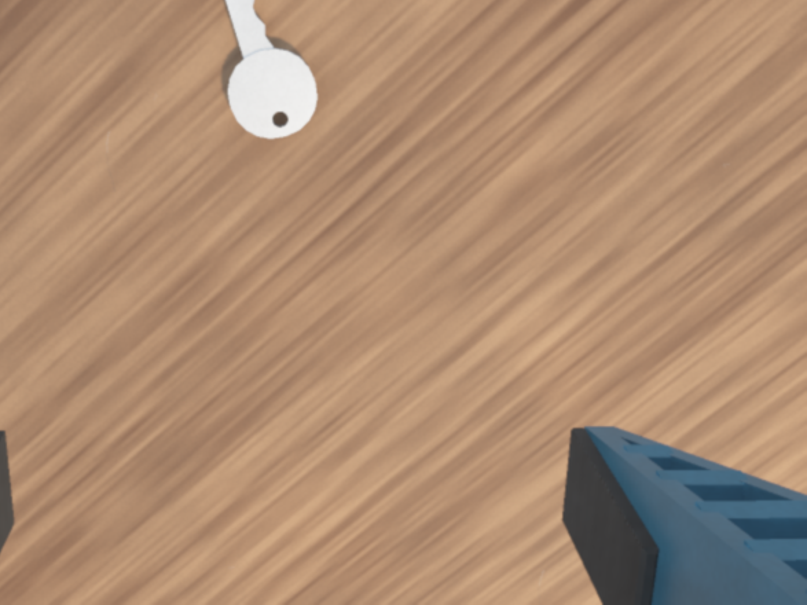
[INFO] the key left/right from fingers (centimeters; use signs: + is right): -0.6
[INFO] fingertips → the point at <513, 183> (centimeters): 12.9
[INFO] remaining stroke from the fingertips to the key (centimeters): 11.3
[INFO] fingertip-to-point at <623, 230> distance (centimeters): 14.3
